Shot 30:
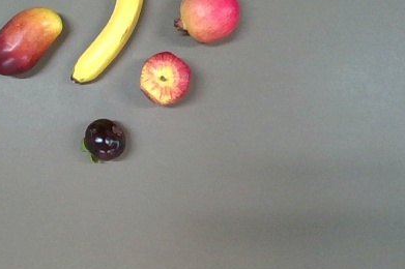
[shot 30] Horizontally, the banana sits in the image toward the left.
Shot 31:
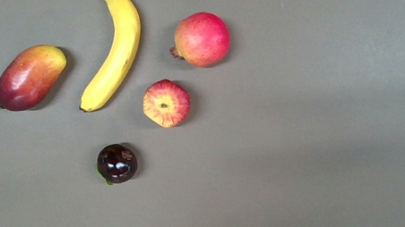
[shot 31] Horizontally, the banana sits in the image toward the left.
